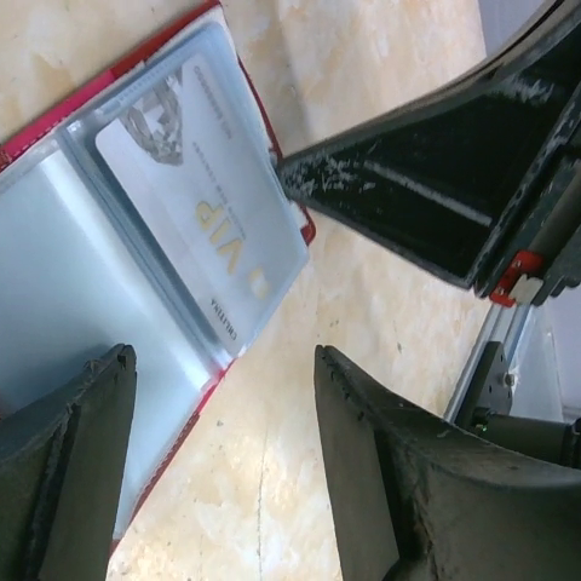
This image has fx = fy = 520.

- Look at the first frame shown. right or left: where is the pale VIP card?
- left
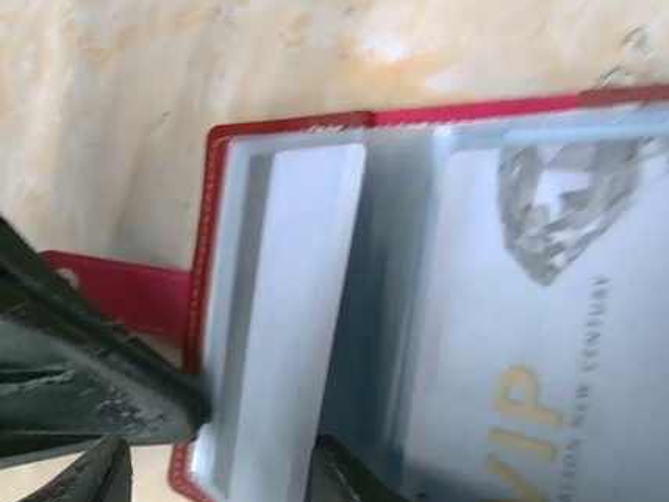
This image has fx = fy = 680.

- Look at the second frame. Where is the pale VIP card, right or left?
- right
